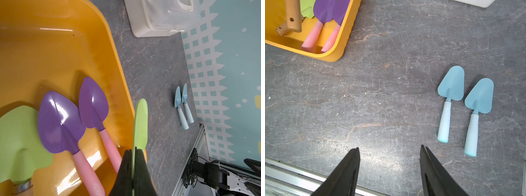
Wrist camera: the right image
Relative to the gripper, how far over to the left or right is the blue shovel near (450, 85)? Right by 18.0 cm.
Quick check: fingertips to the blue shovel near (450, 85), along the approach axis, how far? 23.5 cm.
